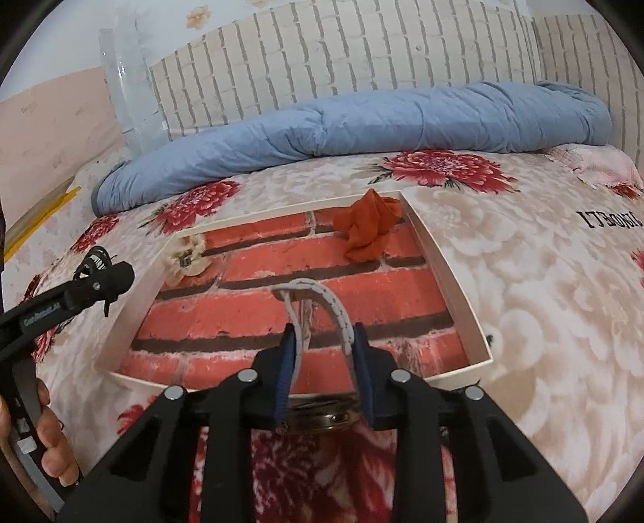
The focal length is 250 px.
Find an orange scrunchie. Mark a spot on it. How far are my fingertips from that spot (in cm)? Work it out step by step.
Where the fingertips would meet: pixel (325, 332), depth ≈ 12.9 cm
Orange scrunchie: pixel (367, 222), depth ≈ 22.8 cm
Forward = object depth - fingertip depth = 22.8 - 12.9 = 9.9 cm
Right of the fingertips ≈ 4.1 cm
Down from the fingertips ≈ -7.6 cm
Straight-line distance = √(forward² + right² + down²) = √(9.9² + 4.1² + (-7.6)²) = 13.1 cm
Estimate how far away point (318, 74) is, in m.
0.764
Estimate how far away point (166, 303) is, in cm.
25.2
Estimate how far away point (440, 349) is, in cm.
16.0
